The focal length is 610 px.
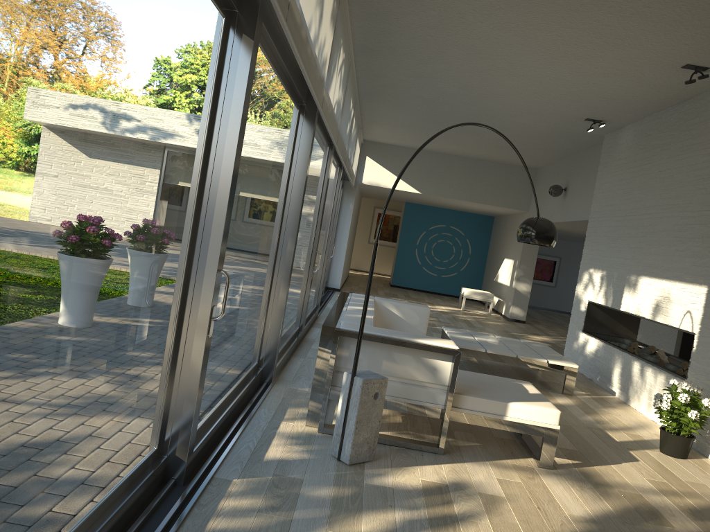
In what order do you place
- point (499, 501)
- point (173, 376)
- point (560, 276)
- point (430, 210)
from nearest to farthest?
point (173, 376)
point (499, 501)
point (430, 210)
point (560, 276)

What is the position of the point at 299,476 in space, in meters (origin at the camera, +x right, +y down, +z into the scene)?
(-0.27, 1.09, 3.05)

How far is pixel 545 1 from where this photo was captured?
4.29 meters

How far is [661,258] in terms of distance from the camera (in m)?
5.95

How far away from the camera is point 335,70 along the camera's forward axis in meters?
5.12

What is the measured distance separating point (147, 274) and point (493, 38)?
13.2ft

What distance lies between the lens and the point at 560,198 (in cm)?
1016

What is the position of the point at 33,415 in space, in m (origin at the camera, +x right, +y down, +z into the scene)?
(-0.83, 0.41, 1.59)

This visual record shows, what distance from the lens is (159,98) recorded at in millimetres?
2072

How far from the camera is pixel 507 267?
13.2m

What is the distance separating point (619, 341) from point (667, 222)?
2.24 metres

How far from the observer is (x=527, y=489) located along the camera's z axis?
3396 millimetres

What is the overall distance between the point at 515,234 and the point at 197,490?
11.1 m

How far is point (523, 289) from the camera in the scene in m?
12.2

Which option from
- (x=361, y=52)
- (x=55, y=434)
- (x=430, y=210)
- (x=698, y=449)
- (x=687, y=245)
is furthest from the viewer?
(x=430, y=210)

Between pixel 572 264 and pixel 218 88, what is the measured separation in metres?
15.4

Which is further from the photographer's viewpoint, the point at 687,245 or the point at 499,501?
the point at 687,245

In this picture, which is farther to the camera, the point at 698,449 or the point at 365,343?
the point at 698,449

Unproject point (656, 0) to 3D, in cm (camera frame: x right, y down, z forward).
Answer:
(196, -167, 399)

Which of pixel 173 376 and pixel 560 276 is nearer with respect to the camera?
pixel 173 376

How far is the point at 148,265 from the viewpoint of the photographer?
7.32 feet

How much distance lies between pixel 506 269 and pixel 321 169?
8144 mm

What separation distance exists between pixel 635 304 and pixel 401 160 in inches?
260
